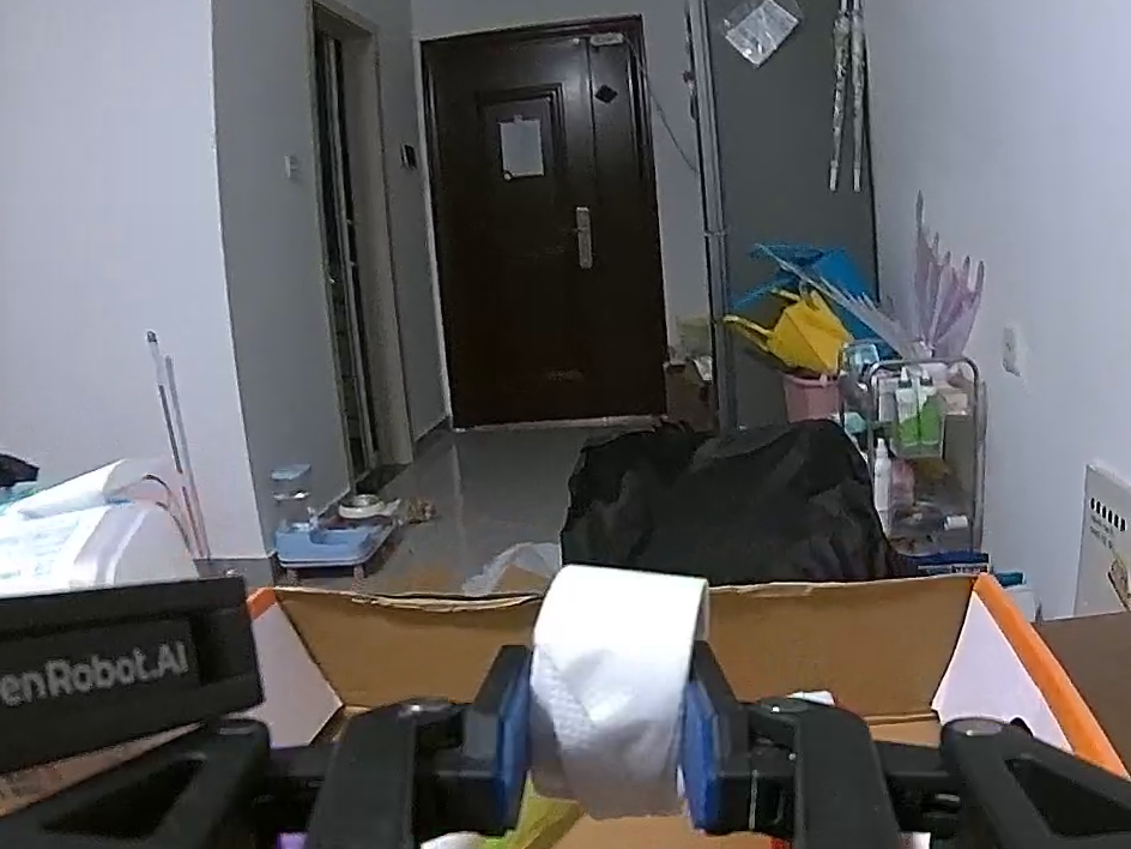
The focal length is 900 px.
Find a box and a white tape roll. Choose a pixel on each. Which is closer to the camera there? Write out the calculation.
Box: at (903, 652), depth ≈ 36.9 cm
White tape roll: at (617, 637), depth ≈ 13.0 cm
Comparison: 13.0 < 36.9
Closer to the camera: white tape roll
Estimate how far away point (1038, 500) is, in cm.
151.9
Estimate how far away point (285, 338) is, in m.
2.940
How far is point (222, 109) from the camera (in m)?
2.430
